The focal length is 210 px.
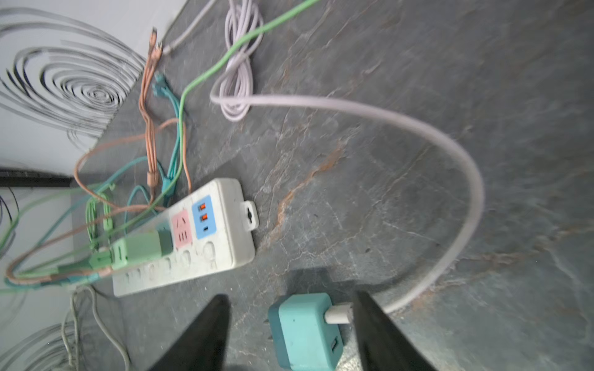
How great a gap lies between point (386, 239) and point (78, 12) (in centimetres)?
49.2

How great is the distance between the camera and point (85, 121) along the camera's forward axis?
0.497 m

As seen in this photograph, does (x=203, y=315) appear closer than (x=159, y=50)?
Yes

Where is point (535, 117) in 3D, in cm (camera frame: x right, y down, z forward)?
(11.9, -3.0, 10.1)

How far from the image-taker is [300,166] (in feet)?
0.577

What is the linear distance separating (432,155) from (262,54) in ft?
0.561

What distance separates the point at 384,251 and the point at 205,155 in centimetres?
21.4

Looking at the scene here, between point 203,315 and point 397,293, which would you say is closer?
point 203,315

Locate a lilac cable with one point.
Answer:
(418, 128)

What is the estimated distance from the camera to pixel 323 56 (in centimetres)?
16.5

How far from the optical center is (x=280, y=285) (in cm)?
18.5

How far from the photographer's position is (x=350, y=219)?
5.95 inches

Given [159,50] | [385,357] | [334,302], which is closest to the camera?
[385,357]

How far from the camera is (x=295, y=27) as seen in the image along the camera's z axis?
181 mm

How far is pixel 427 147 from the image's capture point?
12.5cm

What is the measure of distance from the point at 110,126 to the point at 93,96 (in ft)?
0.217

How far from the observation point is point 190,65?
0.901 feet

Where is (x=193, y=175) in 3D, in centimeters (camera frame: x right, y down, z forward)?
(-12.4, -1.0, 26.6)
